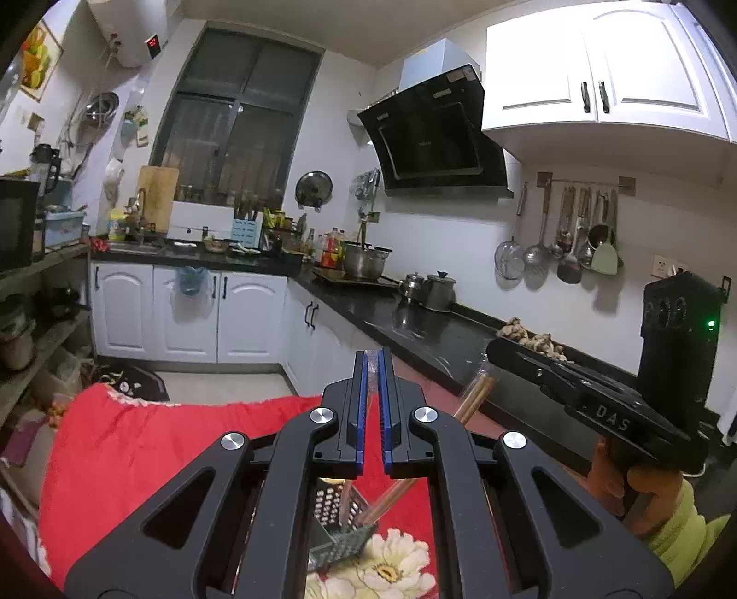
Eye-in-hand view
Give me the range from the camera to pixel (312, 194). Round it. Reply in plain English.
The scene depth at pixel (312, 194) is 2.1 metres.
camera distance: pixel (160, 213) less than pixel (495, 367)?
No.
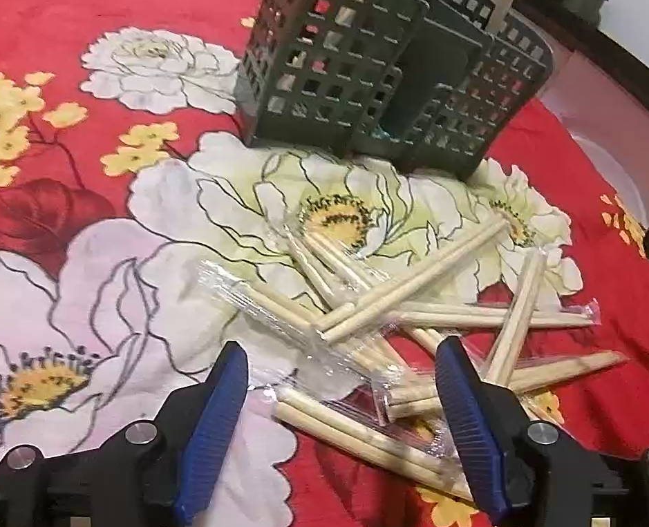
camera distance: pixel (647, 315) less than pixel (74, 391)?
No.
